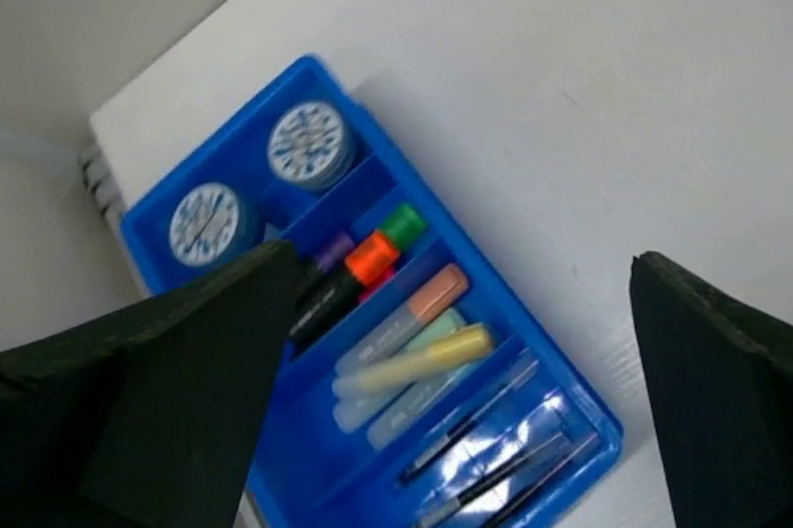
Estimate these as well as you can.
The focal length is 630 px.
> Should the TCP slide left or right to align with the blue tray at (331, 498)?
left
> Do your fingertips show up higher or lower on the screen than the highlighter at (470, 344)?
higher
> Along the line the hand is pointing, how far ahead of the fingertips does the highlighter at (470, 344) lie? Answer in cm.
10.0 centimetres
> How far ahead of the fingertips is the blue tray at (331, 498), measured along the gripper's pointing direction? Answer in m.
0.020 metres
